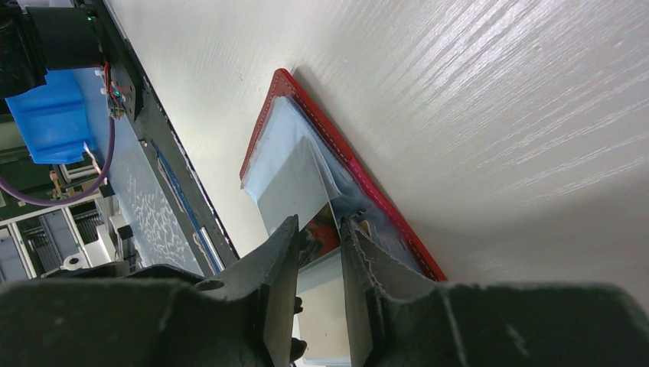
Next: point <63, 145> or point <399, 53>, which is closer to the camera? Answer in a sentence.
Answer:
Measured from the camera, the closer of point <63, 145> and point <399, 53> is point <399, 53>.
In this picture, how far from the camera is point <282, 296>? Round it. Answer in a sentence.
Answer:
The scene depth at point <282, 296> is 4 inches.
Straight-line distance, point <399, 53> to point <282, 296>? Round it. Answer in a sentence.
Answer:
Point <399, 53> and point <282, 296> sit about 4 inches from each other.
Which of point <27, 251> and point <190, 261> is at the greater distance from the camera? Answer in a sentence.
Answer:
Between point <190, 261> and point <27, 251>, the one that lies farther from the camera is point <27, 251>.
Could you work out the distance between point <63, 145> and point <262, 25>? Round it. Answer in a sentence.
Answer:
Between point <63, 145> and point <262, 25>, the distance is 31 inches.
